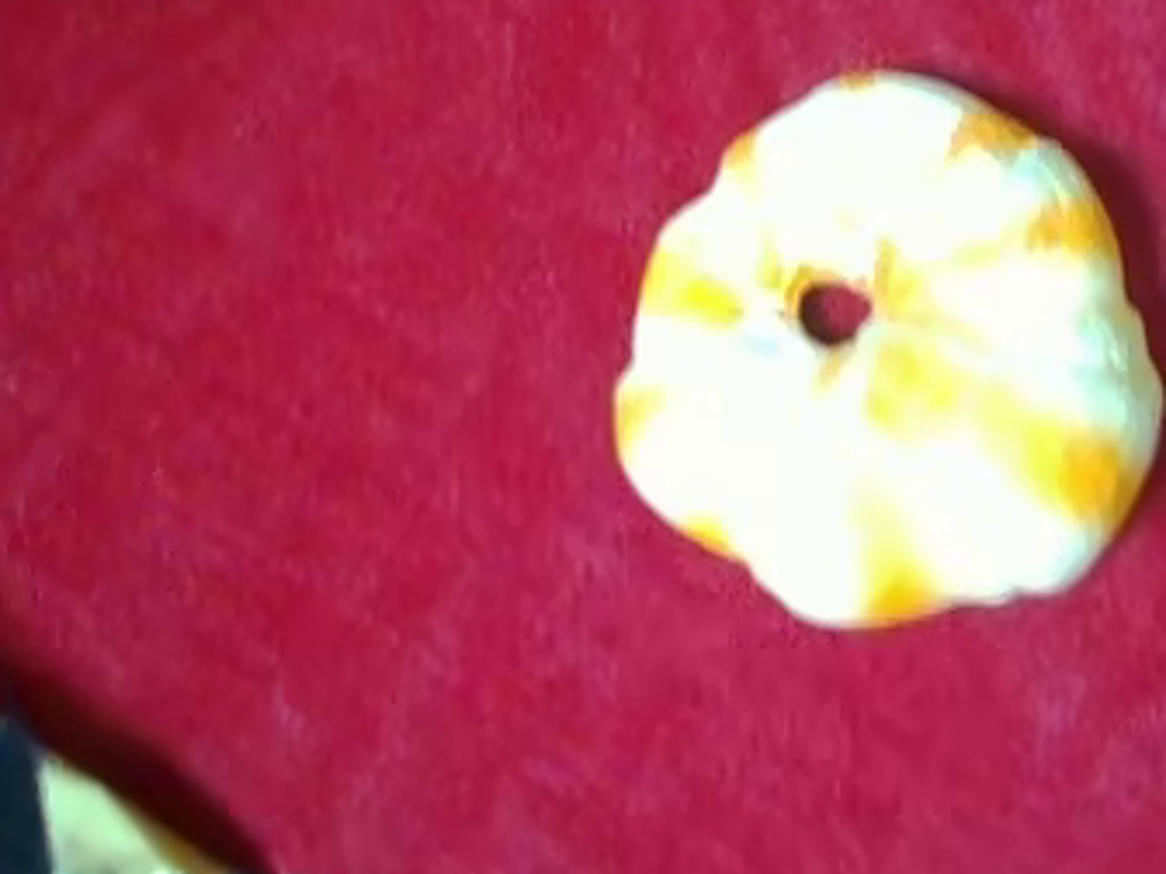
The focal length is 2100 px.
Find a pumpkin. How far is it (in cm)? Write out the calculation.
Pixel: (886, 352)
Edge pixels: (690, 208), (1123, 521)
Apparent size = sqrt((1123 - 690)**2 + (521 - 208)**2) = 534 px
Actual size ~ 11.1 cm
Distance = focal length * actual size / apparent size = 2100 * 11.1 / 534 = 43.7 cm
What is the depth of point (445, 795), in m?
0.444
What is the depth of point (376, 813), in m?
0.444
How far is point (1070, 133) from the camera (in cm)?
44.6
